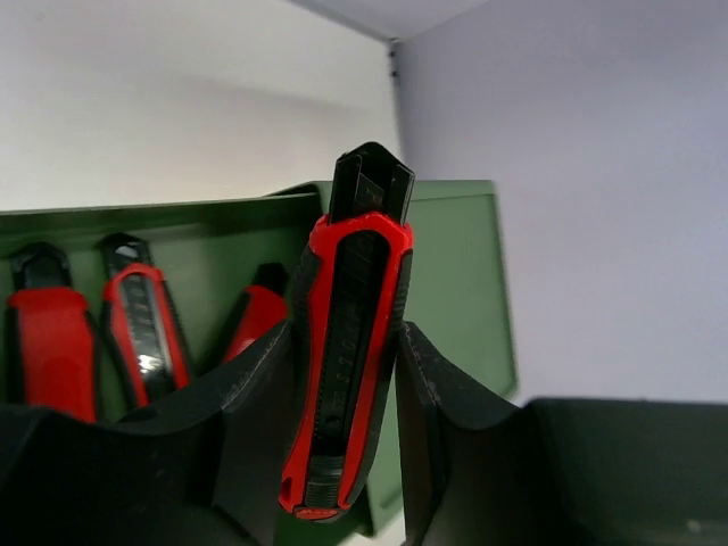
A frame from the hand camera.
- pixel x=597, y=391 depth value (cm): 58
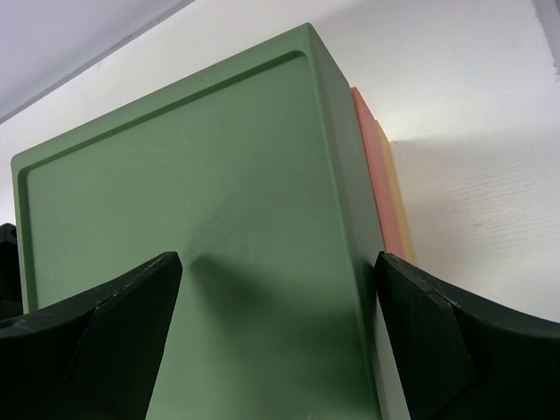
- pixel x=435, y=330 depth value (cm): 9
